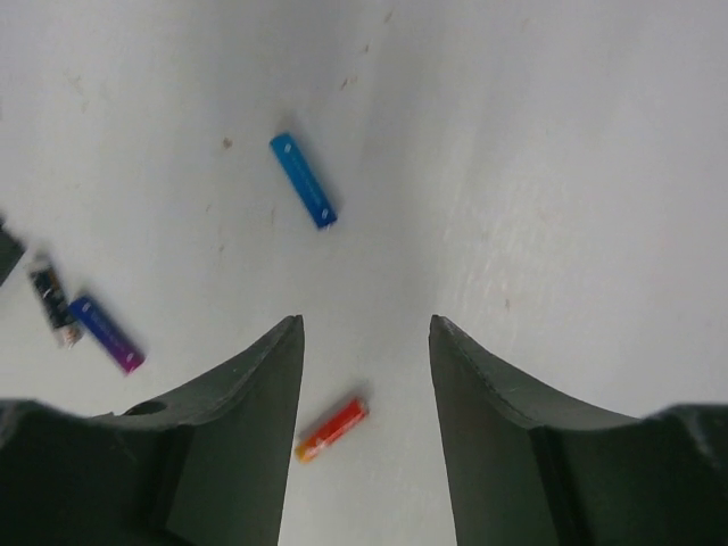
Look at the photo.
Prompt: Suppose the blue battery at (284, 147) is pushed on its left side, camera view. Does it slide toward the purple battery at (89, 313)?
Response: no

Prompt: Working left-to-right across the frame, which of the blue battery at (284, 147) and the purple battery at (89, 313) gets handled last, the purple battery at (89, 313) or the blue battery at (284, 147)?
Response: the blue battery

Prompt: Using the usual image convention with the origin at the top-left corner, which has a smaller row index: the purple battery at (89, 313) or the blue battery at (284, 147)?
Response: the blue battery

